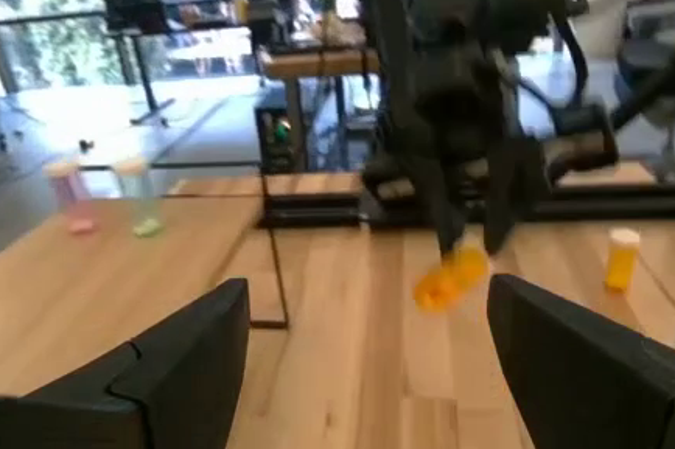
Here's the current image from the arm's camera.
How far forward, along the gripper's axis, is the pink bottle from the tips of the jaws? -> Looks like 32.5 cm.
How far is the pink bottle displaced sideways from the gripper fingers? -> Roughly 23.8 cm to the left.
